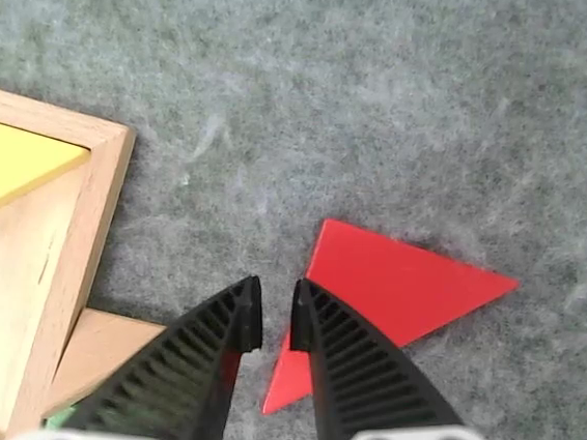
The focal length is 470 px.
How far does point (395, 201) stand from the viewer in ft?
0.536

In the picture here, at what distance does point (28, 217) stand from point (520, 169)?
0.558 feet

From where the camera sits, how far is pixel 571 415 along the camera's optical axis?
161mm

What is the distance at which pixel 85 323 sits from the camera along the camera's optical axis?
0.505ft

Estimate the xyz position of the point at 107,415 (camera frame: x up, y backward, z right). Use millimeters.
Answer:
(-33, -80, -32)

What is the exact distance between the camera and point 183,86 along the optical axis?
16.6cm

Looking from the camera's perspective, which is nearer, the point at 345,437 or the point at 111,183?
the point at 345,437

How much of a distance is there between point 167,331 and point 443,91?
124mm

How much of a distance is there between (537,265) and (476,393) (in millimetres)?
49

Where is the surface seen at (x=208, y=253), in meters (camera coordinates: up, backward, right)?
(-0.012, -0.162, -0.029)

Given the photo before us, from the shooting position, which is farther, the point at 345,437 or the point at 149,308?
the point at 149,308

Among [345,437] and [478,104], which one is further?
[478,104]

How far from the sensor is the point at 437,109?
166 millimetres

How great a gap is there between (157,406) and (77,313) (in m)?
0.085

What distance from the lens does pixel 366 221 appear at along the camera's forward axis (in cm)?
16.3

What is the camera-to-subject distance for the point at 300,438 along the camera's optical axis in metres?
0.159

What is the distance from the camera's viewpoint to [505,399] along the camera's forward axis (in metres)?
0.160

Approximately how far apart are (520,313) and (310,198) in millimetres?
82

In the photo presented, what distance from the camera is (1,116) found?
6.08 inches

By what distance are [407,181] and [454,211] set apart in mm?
20

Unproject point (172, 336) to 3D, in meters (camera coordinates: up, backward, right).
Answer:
(-0.026, -0.103, -0.026)
